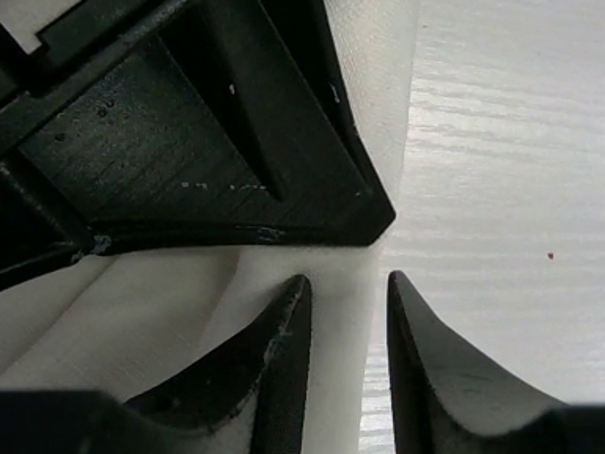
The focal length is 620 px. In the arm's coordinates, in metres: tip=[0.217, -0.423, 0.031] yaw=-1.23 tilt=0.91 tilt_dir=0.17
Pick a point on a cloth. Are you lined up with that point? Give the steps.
Cloth: pixel (112, 324)
Where the gripper would land if lowered straight down: (328, 279)
Offset right in the picture ≈ -0.056 m
Offset up in the picture ≈ -0.010 m
Picture right, in the arm's axes = (cos(yaw), sin(yaw)) = (cos(-1.23), sin(-1.23)) = (0.334, -0.942)
Picture up, in the arm's axes = (-sin(yaw), cos(yaw)) = (0.942, 0.334)
Move = offset right × picture right + offset up × picture up = -0.056 × (0.334, -0.942) + (-0.010) × (0.942, 0.334) = (-0.028, 0.049) m
New position = tip + move = (0.217, -0.423) + (-0.028, 0.049) = (0.189, -0.374) m
Length of the move = √((-0.028)² + 0.049²) = 0.056 m
Lined up (within 0.02 m)? 0.056 ≥ 0.02, so no
